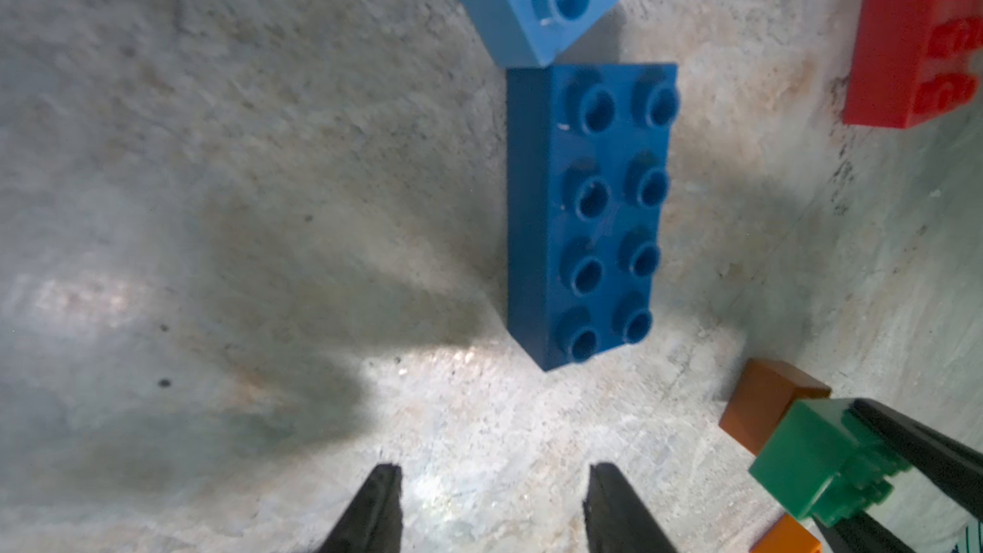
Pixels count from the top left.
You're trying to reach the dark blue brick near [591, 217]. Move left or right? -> right
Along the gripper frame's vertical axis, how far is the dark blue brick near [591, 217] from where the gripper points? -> up 5.2 cm
